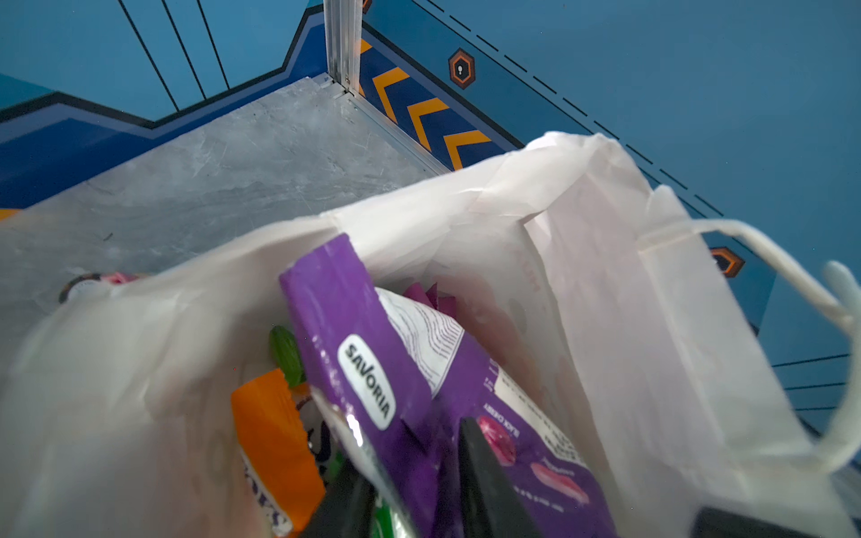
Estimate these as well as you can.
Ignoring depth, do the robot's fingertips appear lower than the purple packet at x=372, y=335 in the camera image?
Yes.
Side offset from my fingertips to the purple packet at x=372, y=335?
Left: 1.2 centimetres.
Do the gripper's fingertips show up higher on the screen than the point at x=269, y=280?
No.
